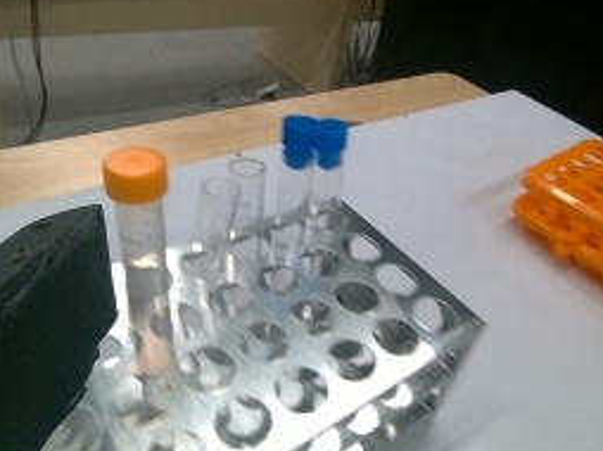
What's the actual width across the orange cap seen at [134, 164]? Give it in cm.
The width of the orange cap seen at [134, 164] is 2.0cm.

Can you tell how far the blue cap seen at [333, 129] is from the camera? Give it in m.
The z-distance from the camera to the blue cap seen at [333, 129] is 0.224m.

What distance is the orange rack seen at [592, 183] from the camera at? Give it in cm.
The orange rack seen at [592, 183] is at a depth of 38.5cm.

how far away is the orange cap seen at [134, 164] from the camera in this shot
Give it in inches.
The orange cap seen at [134, 164] has a depth from the camera of 6.7in.

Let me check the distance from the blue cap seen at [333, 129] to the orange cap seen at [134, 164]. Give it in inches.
The straight-line distance between the blue cap seen at [333, 129] and the orange cap seen at [134, 164] is 3.5in.

